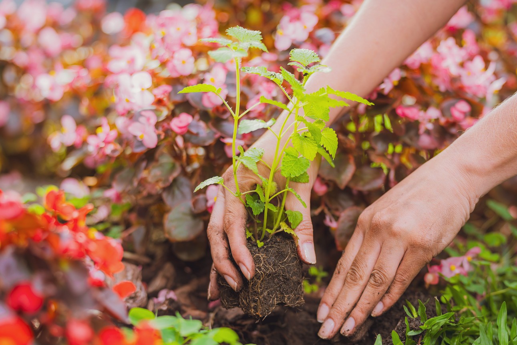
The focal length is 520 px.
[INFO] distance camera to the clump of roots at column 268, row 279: 16.7in.
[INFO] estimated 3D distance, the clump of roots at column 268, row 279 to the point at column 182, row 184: 6.4in.
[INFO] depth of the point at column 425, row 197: 16.8in.
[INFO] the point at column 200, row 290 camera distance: 21.8in.
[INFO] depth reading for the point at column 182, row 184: 20.8in.
